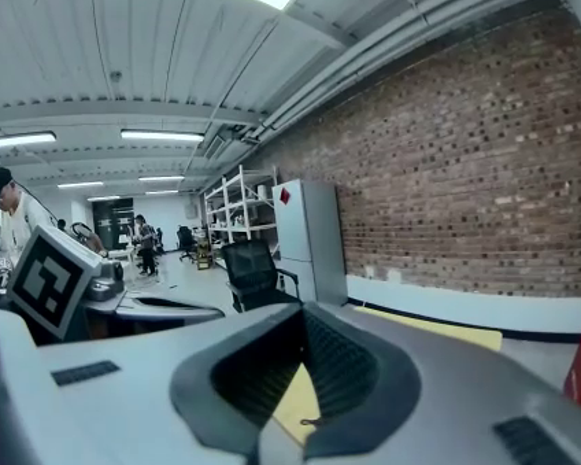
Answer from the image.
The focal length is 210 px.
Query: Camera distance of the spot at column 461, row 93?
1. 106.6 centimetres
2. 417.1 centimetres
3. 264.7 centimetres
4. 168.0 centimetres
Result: 1. 106.6 centimetres
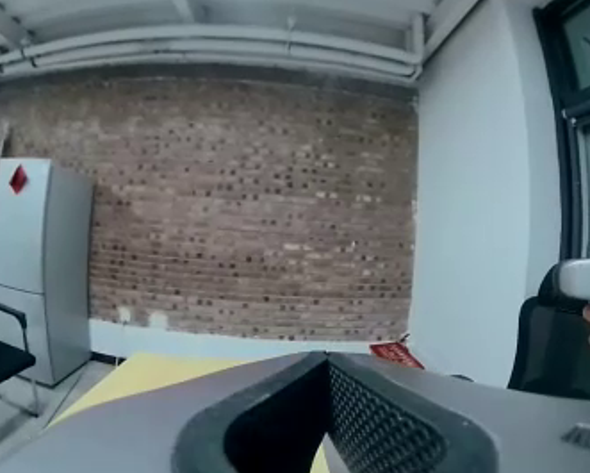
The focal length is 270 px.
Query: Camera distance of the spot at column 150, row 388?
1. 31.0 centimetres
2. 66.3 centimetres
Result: 2. 66.3 centimetres
